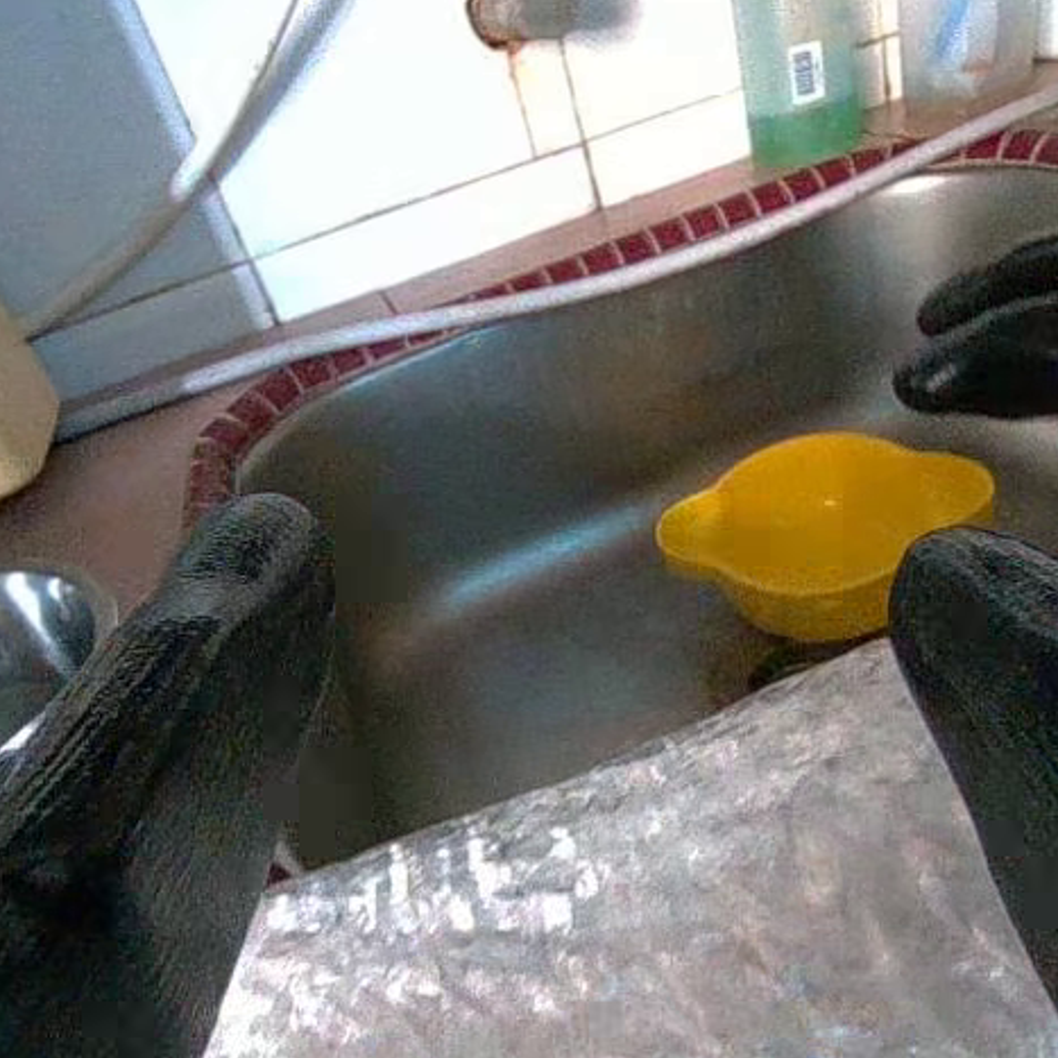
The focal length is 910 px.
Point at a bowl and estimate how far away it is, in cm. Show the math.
Position in the image: (803, 531)
Edge pixels: (729, 597), (951, 455)
Span in the image = sqrt((951 - 729)**2 + (597 - 455)**2) = 264 px
Real span ~ 11.8 cm
Distance from the camera = focal length * real span / span in the image = 910 * 11.8 / 264 = 40.7 cm
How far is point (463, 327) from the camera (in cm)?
43.8
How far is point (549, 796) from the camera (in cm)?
13.3
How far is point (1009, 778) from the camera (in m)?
0.077
